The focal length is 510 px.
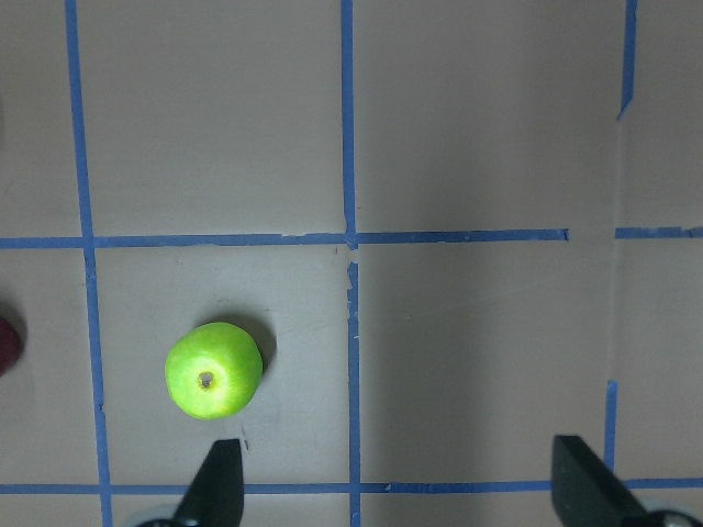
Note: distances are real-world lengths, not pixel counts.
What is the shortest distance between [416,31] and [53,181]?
0.345 metres

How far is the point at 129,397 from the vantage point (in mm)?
489

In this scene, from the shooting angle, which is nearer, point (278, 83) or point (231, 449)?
point (231, 449)

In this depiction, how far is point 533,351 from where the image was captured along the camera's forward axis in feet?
1.569

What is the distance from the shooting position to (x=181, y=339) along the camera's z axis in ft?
1.451

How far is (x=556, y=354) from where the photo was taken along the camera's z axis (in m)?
0.478

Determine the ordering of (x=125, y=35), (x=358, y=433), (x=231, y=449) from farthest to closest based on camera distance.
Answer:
1. (x=358, y=433)
2. (x=125, y=35)
3. (x=231, y=449)

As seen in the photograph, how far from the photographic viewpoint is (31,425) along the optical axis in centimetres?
49.2

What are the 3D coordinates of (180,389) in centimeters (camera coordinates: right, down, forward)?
(-15.0, 10.6, 42.9)

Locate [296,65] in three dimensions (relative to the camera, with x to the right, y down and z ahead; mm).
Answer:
(-55, -169, 439)

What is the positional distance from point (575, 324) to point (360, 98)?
282 mm

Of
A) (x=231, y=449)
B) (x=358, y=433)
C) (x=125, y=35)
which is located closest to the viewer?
(x=231, y=449)

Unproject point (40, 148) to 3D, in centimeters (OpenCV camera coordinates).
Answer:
(-28.3, -10.1, 45.2)

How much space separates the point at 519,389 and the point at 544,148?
22.2 cm

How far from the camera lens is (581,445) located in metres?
0.131

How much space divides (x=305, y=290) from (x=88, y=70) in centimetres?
26.7

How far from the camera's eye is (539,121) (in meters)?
0.444

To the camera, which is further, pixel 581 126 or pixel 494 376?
pixel 494 376

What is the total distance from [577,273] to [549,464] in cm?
19.5

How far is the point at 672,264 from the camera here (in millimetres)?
463

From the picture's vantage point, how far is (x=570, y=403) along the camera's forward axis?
1.593 ft
